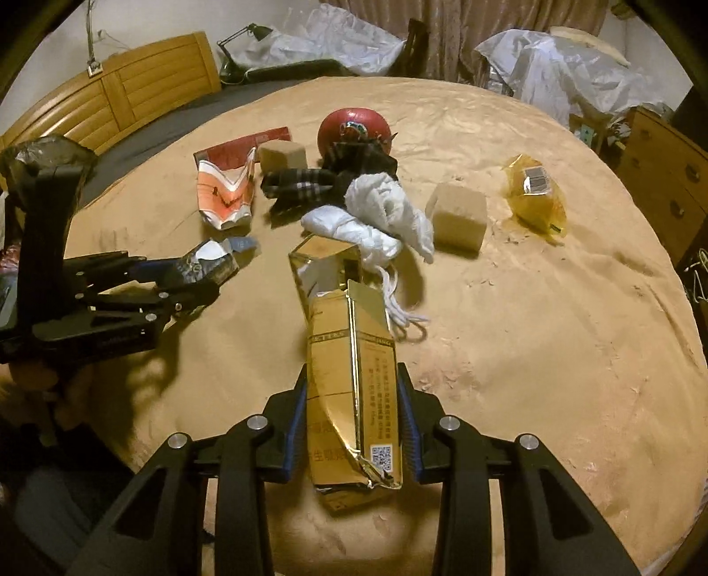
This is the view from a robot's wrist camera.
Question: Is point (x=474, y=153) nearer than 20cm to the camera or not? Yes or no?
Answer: No.

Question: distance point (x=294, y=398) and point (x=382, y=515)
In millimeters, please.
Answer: Approximately 69mm.

